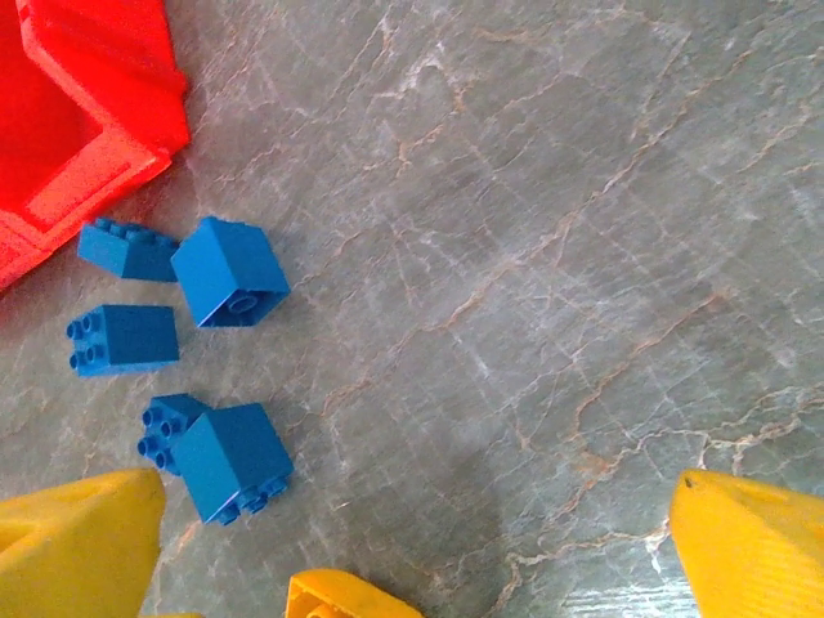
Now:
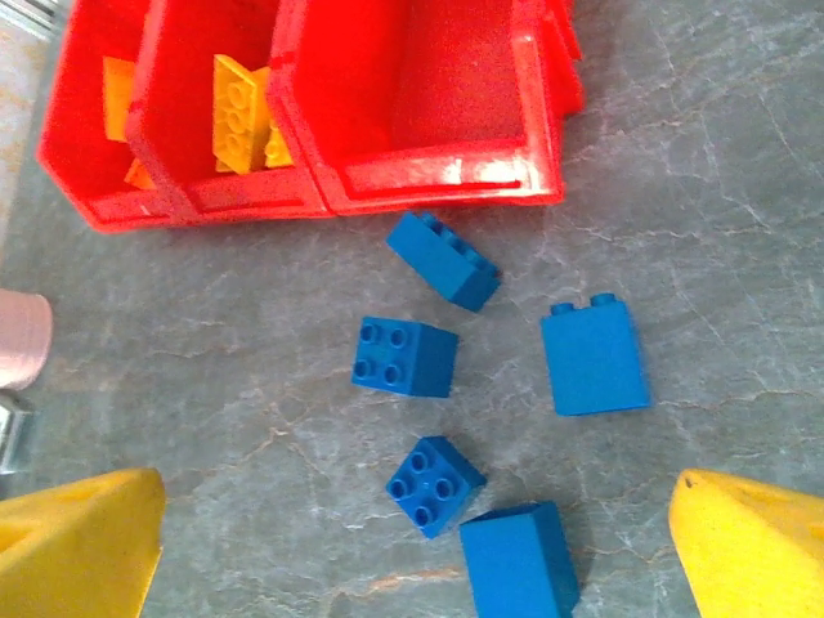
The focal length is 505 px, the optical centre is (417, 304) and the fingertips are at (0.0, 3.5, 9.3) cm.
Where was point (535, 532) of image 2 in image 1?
[210, 424]
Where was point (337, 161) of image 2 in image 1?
[13, 206]
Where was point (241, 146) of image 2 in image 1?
out of view
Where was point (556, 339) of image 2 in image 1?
[183, 268]
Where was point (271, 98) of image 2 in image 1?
out of view
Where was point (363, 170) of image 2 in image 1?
[37, 204]
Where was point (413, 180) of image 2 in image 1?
[71, 196]
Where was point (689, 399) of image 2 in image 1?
[308, 274]
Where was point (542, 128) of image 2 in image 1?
[106, 117]
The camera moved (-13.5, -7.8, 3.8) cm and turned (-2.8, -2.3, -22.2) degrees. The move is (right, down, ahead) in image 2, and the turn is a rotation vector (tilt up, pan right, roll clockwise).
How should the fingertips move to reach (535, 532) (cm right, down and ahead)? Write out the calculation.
Match in image 1: (210, 424)
Lens distortion: small
With the camera's turn undone = (210, 424) rotated by (2.8, 2.3, 22.2) degrees = (210, 316)
Disparity in x = 210 - 535 = -325 px
Pixels from centre = 210 - 417 = -207 px
Depth = (focal length · move right - pixels from centre · move ahead) / disparity = (505 · (-13.5) - (-207) · 3.8) / (-325) = (-6817.5 - (-786.6)) / (-325) = -6030.9 / (-325) = 18.6 cm
Right of the camera = (x - centre x) · depth / focal length = (535 - 417) · 18.6 / 505 = 4.3 cm
Down from the camera = (y - centre y) · depth / focal length = (532 - 304) · 18.6 / 505 = 8.4 cm
Offset = (right, down, depth) - fingertips = (4.3, 8.4, 18.6) - (0.0, 3.5, 9.3) = (4.3, 4.9, 9.3) cm
Between the fingers? no
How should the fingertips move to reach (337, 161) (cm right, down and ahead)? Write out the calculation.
Match in image 1: (13, 206)
Lens distortion: small
With the camera's turn undone = (13, 206) rotated by (2.8, 2.3, 22.2) degrees = (108, 43)
Disparity in x = 108 - 337 = -229 px
Pixels from centre = 108 - 417 = -309 px
Depth = (focal length · move right - pixels from centre · move ahead) / disparity = (505 · (-13.5) - (-309) · 3.8) / (-229) = (-6817.5 - (-1174.2)) / (-229) = -5643.3 / (-229) = 24.6 cm
Right of the camera = (x - centre x) · depth / focal length = (337 - 417) · 24.6 / 505 = -3.9 cm
Down from the camera = (y - centre y) · depth / focal length = (161 - 304) · 24.6 / 505 = -7.0 cm
Offset = (right, down, depth) - fingertips = (-3.9, -7.0, 24.6) - (0.0, 3.5, 9.3) = (-3.9, -10.5, 15.3) cm
Between the fingers? no
